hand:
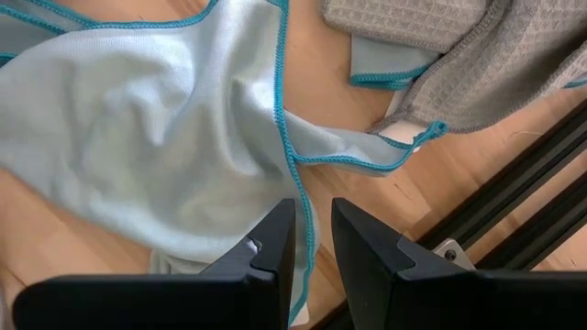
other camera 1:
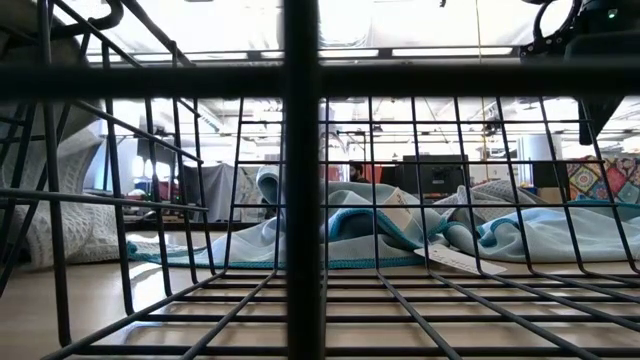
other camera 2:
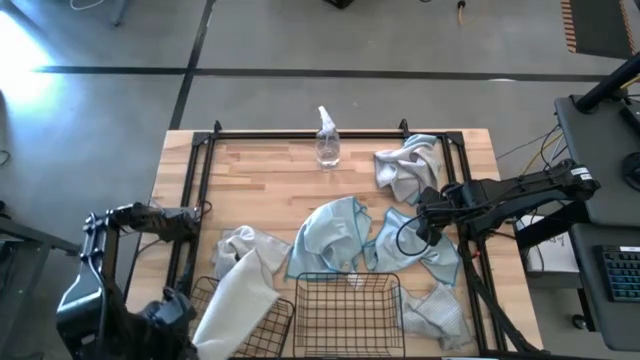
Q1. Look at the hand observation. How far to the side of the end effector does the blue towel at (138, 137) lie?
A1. left by 10.8 centimeters

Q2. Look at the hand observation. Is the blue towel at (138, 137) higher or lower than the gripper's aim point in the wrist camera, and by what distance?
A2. up by 0.5 centimeters

